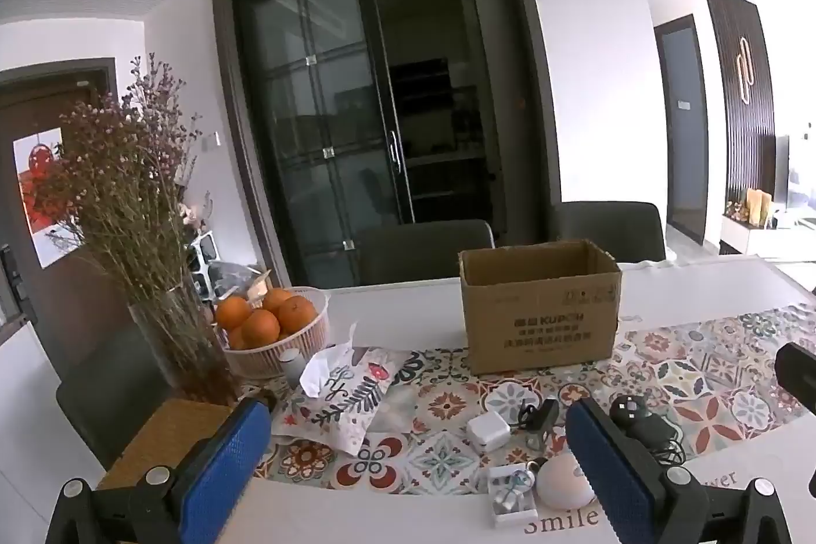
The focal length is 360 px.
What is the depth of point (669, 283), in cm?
68.6
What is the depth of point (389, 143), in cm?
162.1
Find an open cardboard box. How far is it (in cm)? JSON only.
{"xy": [539, 304], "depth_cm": 47.3}
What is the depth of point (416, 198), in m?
1.96
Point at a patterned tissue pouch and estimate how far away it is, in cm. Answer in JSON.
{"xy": [342, 398], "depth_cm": 45.7}
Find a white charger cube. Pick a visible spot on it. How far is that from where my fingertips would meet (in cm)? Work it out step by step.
Where the fingertips would meet: at (417, 392), depth ≈ 13.1 cm
White charger cube: at (489, 432), depth ≈ 40.8 cm
Ahead = object depth - fingertip depth = 40.8 - 13.1 = 27.7 cm
Right of the fingertips ≈ 8.7 cm
Down from the fingertips ≈ 12.6 cm
Total distance = sqrt(ahead^2 + right^2 + down^2) = sqrt(27.7^2 + 8.7^2 + 12.6^2) = 31.7 cm
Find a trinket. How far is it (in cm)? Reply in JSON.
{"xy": [511, 493], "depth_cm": 32.8}
